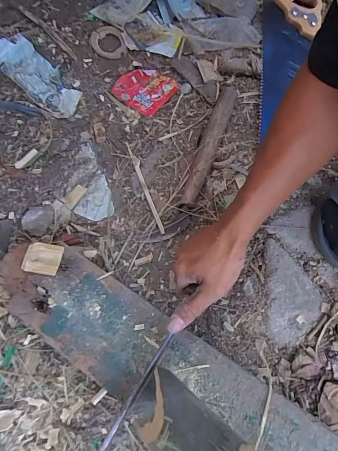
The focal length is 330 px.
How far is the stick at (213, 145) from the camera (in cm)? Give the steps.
Endpoints: (231, 85), (186, 204)
Physical size ~ 22.7 cm
Size in the image = sqrt((231 - 186)**2 + (204 - 85)**2) = 127 px
Depth = focal length * physical size / size in the image = 330 * 22.7 / 127 = 59.0 cm
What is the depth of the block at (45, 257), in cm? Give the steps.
Endpoints: (24, 254), (61, 261)
Physical size ~ 5.2 cm
Size in the image = sqrt((61 - 24)**2 + (261 - 254)**2) = 38 px
Depth = focal length * physical size / size in the image = 330 * 5.2 / 38 = 45.2 cm
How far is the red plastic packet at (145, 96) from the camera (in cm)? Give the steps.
Endpoints: (121, 75), (165, 104)
Physical size ~ 10.2 cm
Size in the image = sqrt((165 - 121)**2 + (104 - 75)**2) = 53 px
Depth = focal length * physical size / size in the image = 330 * 10.2 / 53 = 63.5 cm
